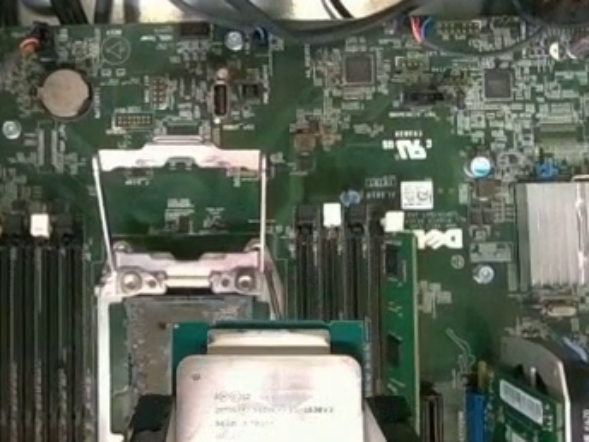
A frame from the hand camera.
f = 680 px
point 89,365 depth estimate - 0.278 m
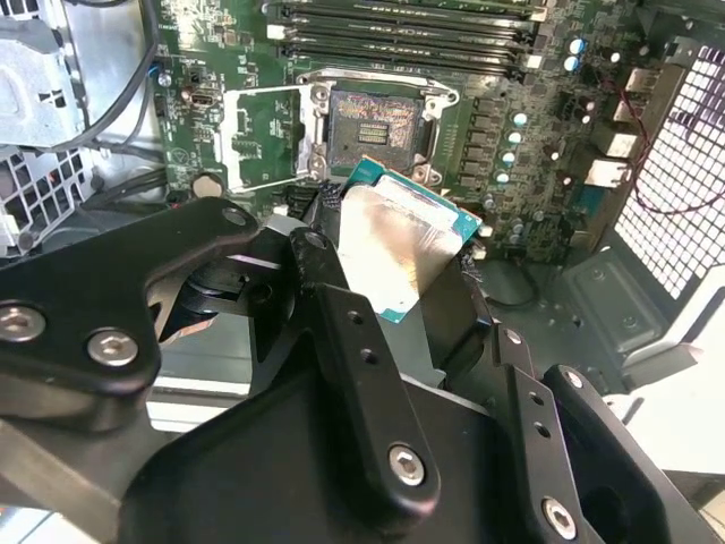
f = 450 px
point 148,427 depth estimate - 0.063 m
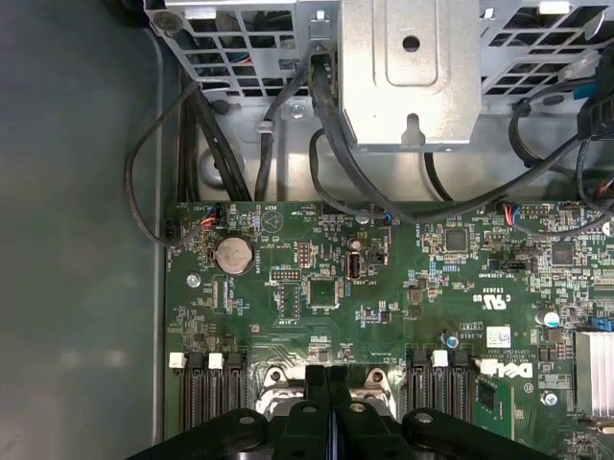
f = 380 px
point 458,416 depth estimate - 0.203 m
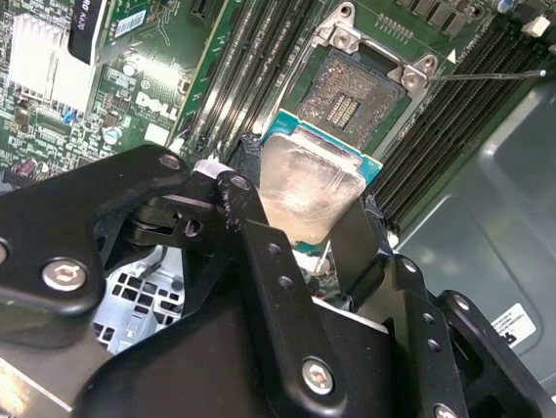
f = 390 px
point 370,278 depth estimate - 0.122 m
